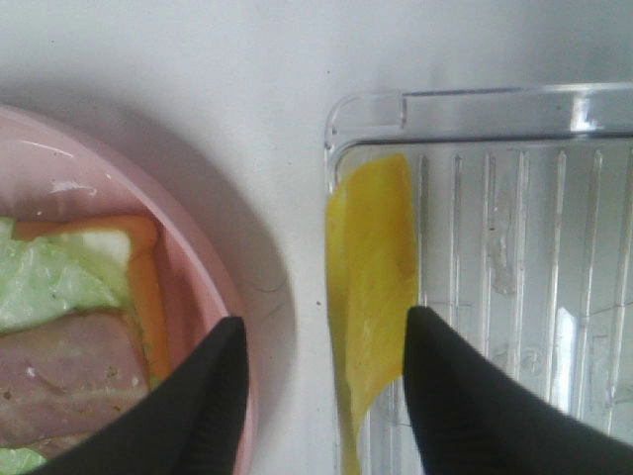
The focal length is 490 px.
point x=51, y=436 depth estimate	18.6 centimeters
point x=83, y=331 depth estimate	17.3 centimeters
point x=355, y=221 depth estimate	12.6 centimeters
point x=269, y=282 depth estimate	19.2 centimeters
